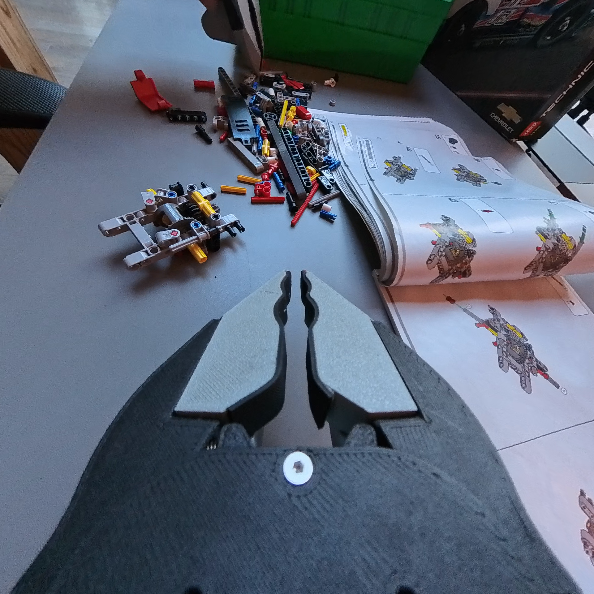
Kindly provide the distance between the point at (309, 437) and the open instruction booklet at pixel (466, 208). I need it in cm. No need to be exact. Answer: The actual distance between the point at (309, 437) and the open instruction booklet at pixel (466, 208) is close to 22 centimeters.
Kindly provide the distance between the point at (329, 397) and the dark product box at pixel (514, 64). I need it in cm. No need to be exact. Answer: The actual distance between the point at (329, 397) and the dark product box at pixel (514, 64) is close to 53 centimeters.
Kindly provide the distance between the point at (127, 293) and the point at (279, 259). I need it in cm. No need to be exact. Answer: The actual distance between the point at (127, 293) and the point at (279, 259) is close to 11 centimeters.
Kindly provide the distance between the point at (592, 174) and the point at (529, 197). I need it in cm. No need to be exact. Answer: The actual distance between the point at (592, 174) and the point at (529, 197) is close to 25 centimeters.
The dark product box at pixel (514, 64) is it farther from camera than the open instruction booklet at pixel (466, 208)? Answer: yes
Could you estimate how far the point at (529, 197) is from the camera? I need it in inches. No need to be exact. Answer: Along the camera's viewing axis, the point at (529, 197) is 9 inches out.
